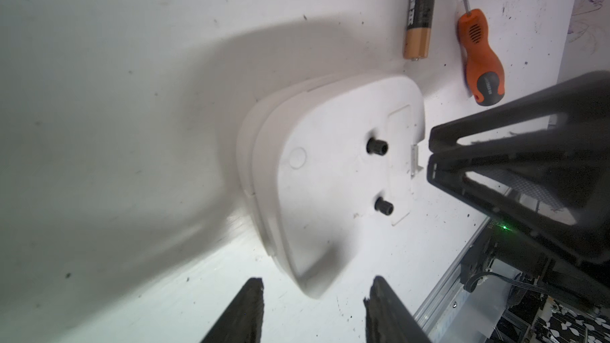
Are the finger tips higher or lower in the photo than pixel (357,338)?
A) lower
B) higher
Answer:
B)
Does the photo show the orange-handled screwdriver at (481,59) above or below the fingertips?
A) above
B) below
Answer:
A)
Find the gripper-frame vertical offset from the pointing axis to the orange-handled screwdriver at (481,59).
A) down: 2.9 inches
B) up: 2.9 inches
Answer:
B)
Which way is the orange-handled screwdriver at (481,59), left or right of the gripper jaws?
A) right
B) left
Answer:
A)
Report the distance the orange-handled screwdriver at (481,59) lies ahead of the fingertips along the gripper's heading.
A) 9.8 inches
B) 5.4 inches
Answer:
B)
